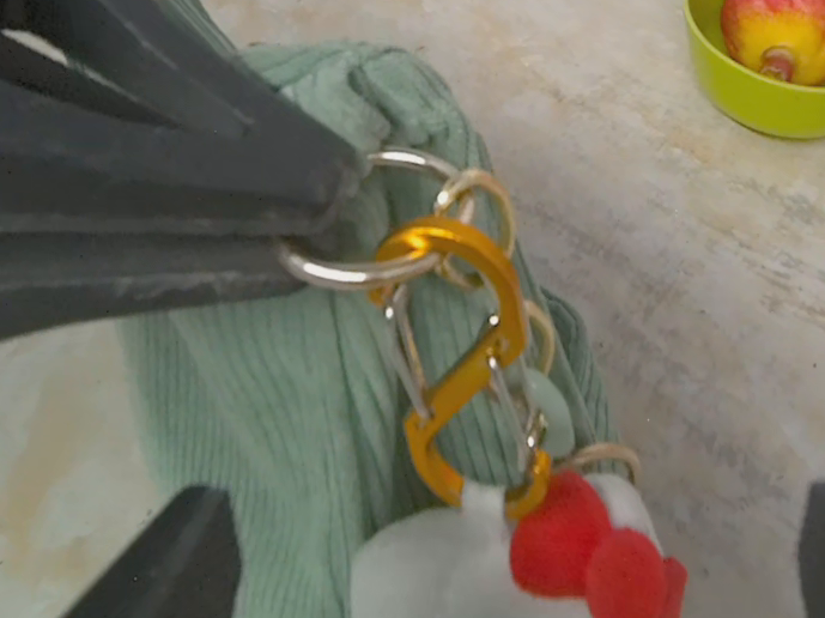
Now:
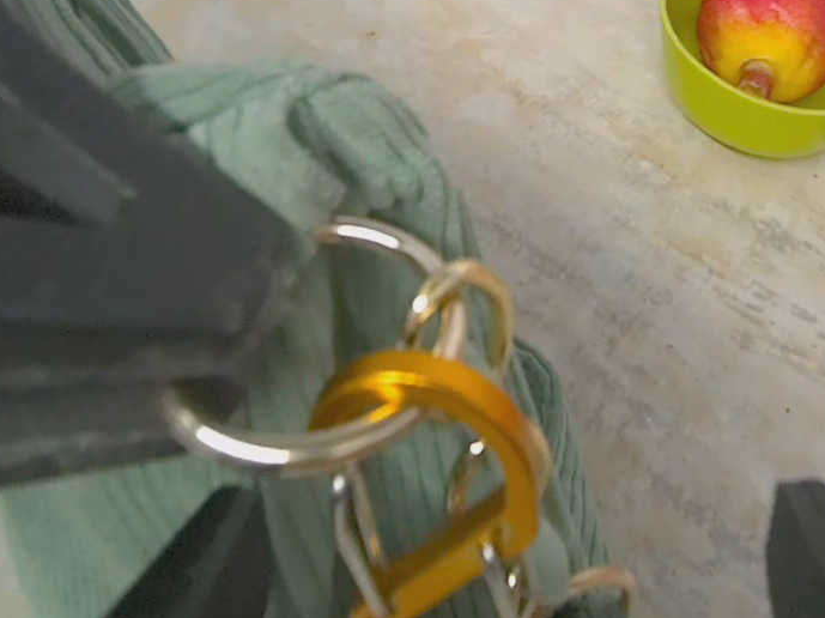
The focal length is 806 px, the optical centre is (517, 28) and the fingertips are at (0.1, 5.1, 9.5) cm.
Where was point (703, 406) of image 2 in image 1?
[734, 363]
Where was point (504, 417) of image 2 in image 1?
[502, 265]
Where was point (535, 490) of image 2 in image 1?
[521, 314]
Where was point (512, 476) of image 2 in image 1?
[504, 302]
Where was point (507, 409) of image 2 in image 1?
[505, 262]
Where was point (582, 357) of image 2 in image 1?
[620, 323]
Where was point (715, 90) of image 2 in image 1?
[739, 77]
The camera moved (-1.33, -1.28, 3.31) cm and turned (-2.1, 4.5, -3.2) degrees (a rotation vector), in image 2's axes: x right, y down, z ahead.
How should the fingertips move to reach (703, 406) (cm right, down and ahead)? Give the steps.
Match in image 1: (734, 363)
Lens distortion: small
With the camera's turn undone = (734, 363) rotated by (2.1, -4.5, 3.2) degrees = (647, 333)
Disparity in y = 333 − 406 = -73 px
Pixels from centre = 333 − 28 = 305 px
Depth = (focal length × move down − pixels from centre × move ahead) ÷ disparity = (806 × (-1.28) − 305 × 3.31) ÷ (-73) = (-1031.68 − 1009.55) ÷ (-73) = -2041.23 ÷ (-73) = 28.0 cm
Right of the camera ≈ 6.4 cm
Down from the camera ≈ 12.2 cm
From the fingertips = (right, down, depth) − fingertips = (6.4, 12.2, 28.0) − (0.1, 5.1, 9.5) = (6.3, 7.1, 18.5) cm
Is that point where the fingertips would close? no
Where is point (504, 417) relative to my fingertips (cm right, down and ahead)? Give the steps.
Match in image 1: (502, 265)
Lens distortion: small
With the camera's turn undone = (502, 265) rotated by (2.1, -4.5, 3.2) degrees = (427, 231)
Disparity in y = 231 − 417 = -186 px
Pixels from centre = 231 − 28 = 203 px
Depth = (focal length × move down − pixels from centre × move ahead) ÷ disparity = (806 × (-1.28) − 203 × 3.31) ÷ (-186) = (-1031.68 − 671.93) ÷ (-186) = -1703.61 ÷ (-186) = 9.2 cm
Right of the camera ≈ -0.1 cm
Down from the camera ≈ 4.1 cm
From the fingertips = (right, down, depth) − fingertips = (-0.1, 4.1, 9.2) − (0.1, 5.1, 9.5) = (-0.2, -1.0, -0.3) cm
Is that point where the fingertips would close? maybe
